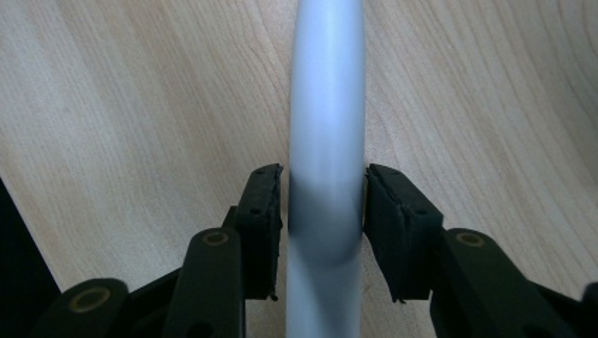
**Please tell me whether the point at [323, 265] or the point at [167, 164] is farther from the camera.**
The point at [167, 164]

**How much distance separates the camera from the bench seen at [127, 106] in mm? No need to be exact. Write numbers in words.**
One hundred seventeen millimetres

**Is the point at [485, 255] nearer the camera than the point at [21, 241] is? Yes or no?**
Yes

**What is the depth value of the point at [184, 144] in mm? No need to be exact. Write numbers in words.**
One hundred seventeen millimetres

